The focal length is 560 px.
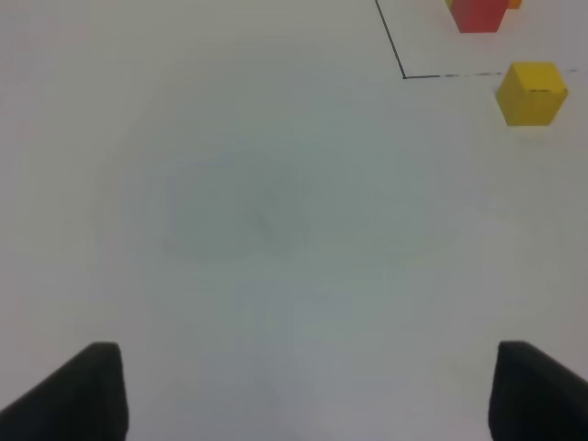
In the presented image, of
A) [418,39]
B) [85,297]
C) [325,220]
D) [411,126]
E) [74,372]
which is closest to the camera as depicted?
[74,372]

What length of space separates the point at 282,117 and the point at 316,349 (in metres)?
0.22

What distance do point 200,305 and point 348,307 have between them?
102 mm

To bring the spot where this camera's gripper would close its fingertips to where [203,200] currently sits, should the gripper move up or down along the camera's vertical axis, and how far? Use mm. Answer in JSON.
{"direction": "up", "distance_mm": 48}

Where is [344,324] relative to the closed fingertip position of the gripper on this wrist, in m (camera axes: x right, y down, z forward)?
(0.027, 0.039, 0.256)

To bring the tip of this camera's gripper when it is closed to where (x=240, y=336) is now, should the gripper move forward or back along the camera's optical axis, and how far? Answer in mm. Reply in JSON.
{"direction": "forward", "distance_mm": 247}

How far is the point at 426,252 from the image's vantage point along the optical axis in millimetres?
419

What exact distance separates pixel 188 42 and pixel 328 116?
15.8 centimetres

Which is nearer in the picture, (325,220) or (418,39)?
(325,220)

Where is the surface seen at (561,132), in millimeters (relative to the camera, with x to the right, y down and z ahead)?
(233, -81, 499)

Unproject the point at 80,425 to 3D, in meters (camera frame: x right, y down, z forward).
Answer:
(-0.040, 0.037, 0.103)

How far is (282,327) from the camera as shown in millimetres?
376

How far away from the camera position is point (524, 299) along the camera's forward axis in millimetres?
400

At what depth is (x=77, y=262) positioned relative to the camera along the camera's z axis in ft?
1.29

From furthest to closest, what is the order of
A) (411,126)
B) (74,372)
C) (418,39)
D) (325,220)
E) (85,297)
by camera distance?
1. (418,39)
2. (411,126)
3. (325,220)
4. (85,297)
5. (74,372)

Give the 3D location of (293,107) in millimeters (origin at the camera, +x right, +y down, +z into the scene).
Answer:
(-5, -104, 497)

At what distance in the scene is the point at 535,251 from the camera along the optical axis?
1.395 feet

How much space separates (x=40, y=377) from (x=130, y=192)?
0.489ft

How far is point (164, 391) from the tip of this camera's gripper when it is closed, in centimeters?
25.0

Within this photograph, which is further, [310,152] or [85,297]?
[310,152]

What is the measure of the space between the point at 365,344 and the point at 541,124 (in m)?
0.27

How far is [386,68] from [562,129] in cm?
16.8

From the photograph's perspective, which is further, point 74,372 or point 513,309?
point 513,309

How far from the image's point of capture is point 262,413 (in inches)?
13.47

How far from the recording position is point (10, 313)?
1.210 feet

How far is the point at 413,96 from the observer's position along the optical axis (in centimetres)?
51.4

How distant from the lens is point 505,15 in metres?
0.59
